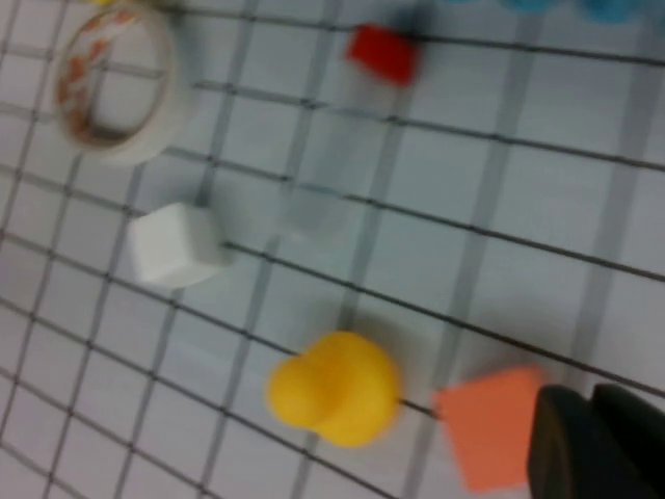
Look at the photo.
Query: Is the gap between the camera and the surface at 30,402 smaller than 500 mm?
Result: yes
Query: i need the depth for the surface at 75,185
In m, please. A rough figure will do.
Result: Looks like 0.40 m.
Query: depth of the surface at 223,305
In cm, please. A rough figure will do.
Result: Looks like 34 cm.
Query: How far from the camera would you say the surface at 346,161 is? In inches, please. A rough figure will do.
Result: The surface at 346,161 sits about 12 in away.
